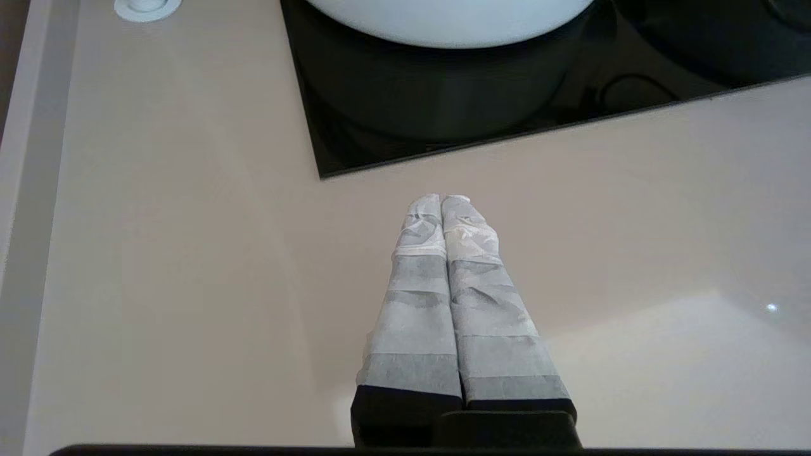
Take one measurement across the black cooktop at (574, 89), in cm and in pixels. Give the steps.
Real size ≈ 36.3 cm
Edges: (300, 89), (734, 89)
Size in the image = 734 - 300 = 434 px
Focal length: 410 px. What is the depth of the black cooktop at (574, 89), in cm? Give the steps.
Depth = focal length * real size / size in the image = 410 * 36.3 / 434 = 34.3 cm
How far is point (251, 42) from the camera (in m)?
0.34
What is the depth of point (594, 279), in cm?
26.3
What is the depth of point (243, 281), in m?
0.25
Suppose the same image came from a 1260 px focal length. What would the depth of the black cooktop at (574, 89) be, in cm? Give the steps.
Depth = focal length * real size / size in the image = 1260 * 36.3 / 434 = 105.4 cm
